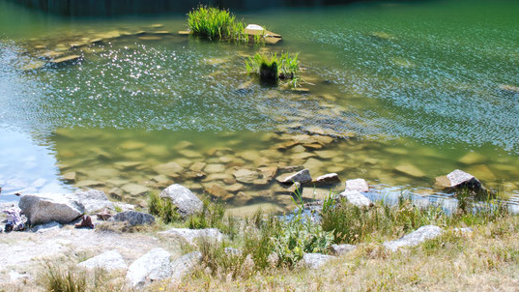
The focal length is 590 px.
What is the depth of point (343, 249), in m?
5.391
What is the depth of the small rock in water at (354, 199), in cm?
680.9
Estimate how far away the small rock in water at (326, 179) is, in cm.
757.0
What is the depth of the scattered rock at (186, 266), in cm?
488.3
